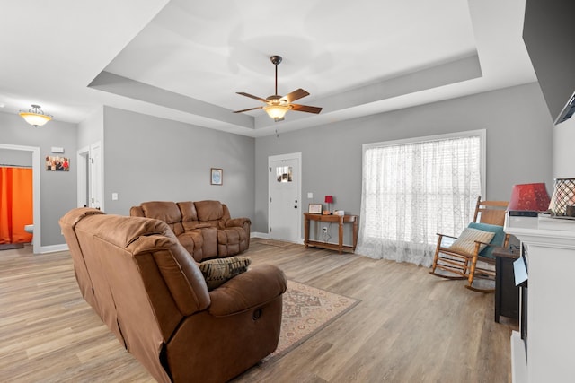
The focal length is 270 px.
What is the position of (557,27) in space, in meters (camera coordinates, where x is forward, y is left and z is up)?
(1.08, -1.08, 0.65)

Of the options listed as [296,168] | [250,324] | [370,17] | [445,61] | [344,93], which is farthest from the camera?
[296,168]

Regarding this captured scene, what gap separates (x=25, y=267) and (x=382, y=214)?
584 cm

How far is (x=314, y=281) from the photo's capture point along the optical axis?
11.7 ft

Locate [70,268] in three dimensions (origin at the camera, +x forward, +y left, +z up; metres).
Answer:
(4.18, 3.35, -1.19)

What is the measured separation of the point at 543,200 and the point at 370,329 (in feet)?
5.24

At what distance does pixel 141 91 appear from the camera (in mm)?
4332

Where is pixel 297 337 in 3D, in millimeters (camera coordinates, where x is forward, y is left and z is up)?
(2188, -83, -1183)

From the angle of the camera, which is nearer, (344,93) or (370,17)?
(370,17)

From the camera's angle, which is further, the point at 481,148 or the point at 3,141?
the point at 3,141

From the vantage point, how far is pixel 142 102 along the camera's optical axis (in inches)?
173

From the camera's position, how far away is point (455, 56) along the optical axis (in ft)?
11.4

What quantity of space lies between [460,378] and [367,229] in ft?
10.9

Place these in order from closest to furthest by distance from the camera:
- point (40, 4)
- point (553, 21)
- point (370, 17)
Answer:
point (553, 21)
point (40, 4)
point (370, 17)

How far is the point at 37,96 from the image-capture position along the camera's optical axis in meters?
4.18

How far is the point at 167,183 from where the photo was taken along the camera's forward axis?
5.39 meters

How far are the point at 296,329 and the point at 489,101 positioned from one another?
13.1 feet

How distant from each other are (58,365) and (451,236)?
4642 mm

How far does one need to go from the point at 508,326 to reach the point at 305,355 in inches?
73.6

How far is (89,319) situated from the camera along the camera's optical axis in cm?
251

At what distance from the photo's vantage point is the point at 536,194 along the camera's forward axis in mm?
1805

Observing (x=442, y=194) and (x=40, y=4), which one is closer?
(x=40, y=4)

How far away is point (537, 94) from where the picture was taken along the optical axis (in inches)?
136
